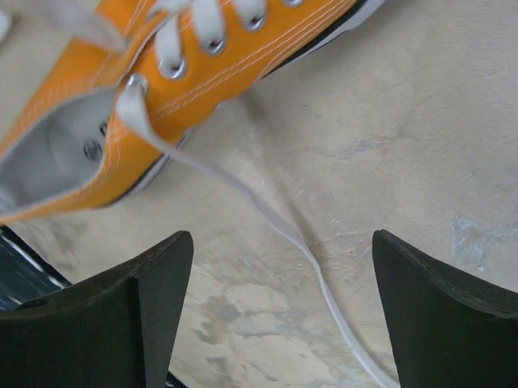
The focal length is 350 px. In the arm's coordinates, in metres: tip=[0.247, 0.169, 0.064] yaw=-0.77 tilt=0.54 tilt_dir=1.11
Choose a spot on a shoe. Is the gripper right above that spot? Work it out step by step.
Shoe: pixel (70, 163)
Spot straight below the gripper: (300, 189)
Error right in the picture ~ -0.128 m
Error up in the picture ~ 0.016 m
Picture right, in the arm's axes = (cos(yaw), sin(yaw)) = (cos(-0.77), sin(-0.77)) = (0.718, -0.696)
Picture up, in the arm's axes = (-sin(yaw), cos(yaw)) = (0.696, 0.718)
Move = error right * picture right + error up * picture up = -0.128 * (0.718, -0.696) + 0.016 * (0.696, 0.718) = (-0.081, 0.101) m
Goal = tip + move = (0.247, 0.169) + (-0.081, 0.101) = (0.166, 0.270) m
Distance to move = sqrt((-0.081)**2 + 0.101**2) = 0.129 m
Lined up (within 0.02 m)? 0.129 >= 0.02, so no
